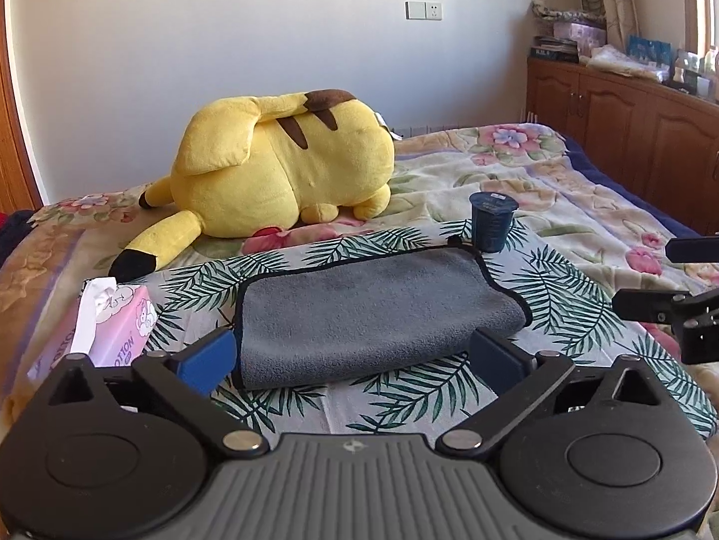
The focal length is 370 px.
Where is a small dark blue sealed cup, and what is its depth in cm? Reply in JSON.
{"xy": [492, 221], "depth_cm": 45.4}
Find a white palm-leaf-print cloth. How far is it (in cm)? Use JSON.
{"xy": [566, 299], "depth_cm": 38.5}
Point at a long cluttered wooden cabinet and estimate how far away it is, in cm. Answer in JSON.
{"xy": [651, 119], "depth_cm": 95.1}
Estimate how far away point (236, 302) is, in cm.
39.8
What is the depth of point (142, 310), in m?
0.345
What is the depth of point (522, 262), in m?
0.458
